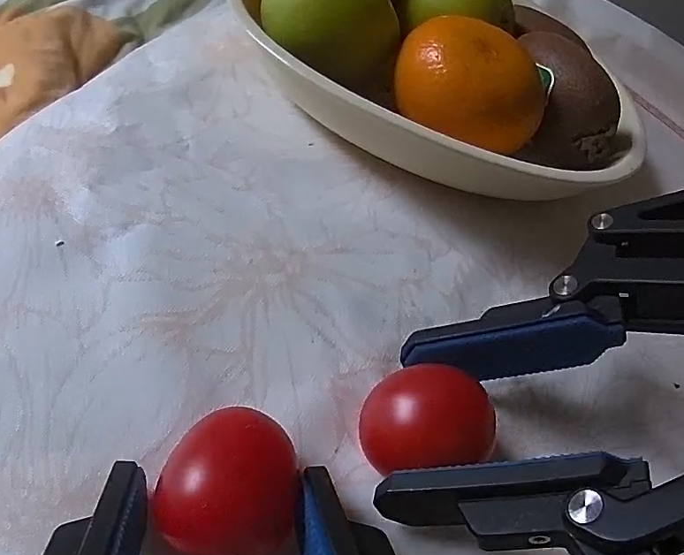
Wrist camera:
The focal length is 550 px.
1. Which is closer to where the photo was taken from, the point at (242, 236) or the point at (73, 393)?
That's the point at (73, 393).
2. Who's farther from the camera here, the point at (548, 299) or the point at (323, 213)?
The point at (323, 213) is more distant.
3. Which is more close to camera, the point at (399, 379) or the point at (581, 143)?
The point at (399, 379) is the nearer one.
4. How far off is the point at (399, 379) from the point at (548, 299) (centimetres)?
roughly 4.6 centimeters
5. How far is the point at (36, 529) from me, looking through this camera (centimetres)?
It's about 9.9 centimeters away.
